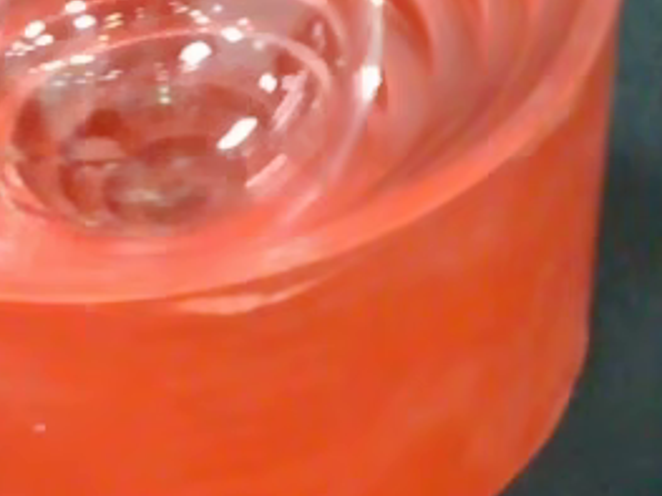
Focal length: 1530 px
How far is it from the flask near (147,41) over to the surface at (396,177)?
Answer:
2.8 centimetres.
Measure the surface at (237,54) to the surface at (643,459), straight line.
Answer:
6.2 centimetres.
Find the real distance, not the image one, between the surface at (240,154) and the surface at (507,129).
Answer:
3.0 centimetres.
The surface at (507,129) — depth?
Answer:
13.5 centimetres.
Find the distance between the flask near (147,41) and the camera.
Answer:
15.0 centimetres.
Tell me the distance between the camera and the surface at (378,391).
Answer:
14.0 centimetres.
